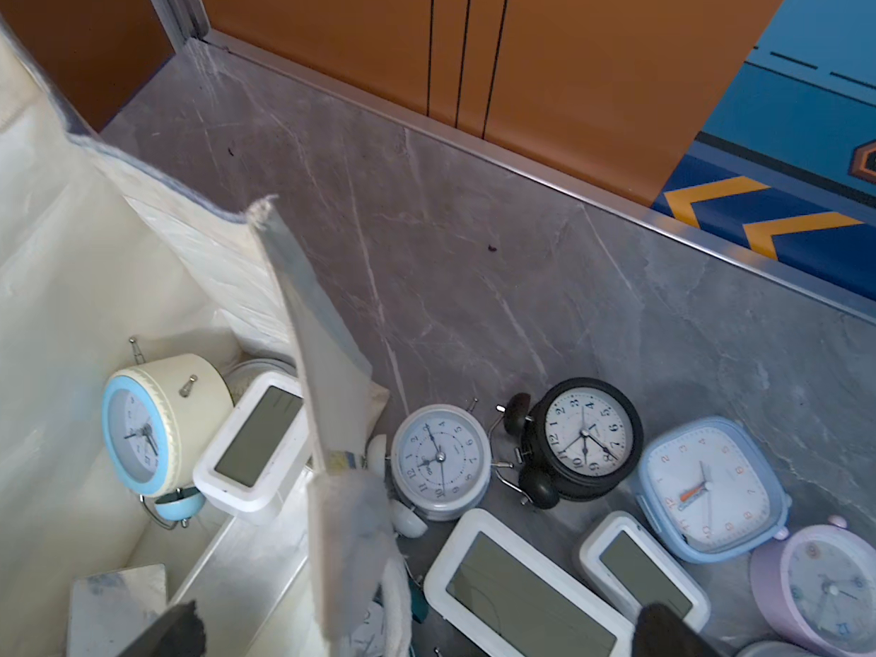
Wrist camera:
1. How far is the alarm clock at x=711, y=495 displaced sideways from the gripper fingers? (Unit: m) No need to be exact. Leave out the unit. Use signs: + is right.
0.22
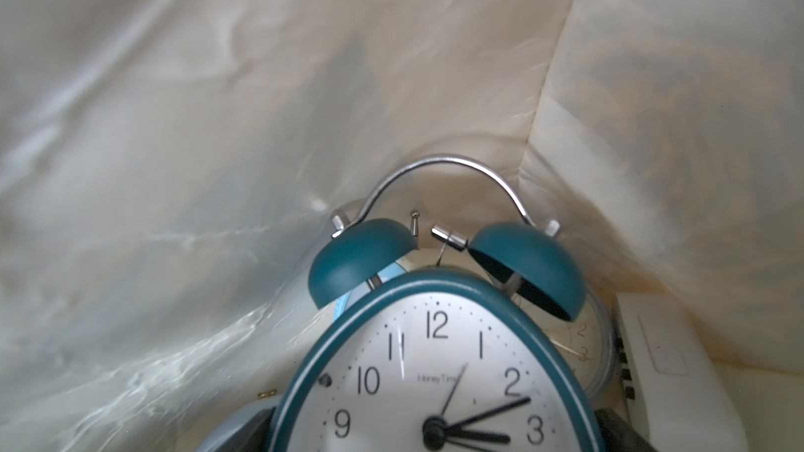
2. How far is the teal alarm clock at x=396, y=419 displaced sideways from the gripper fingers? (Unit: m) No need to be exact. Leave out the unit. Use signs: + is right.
-0.01
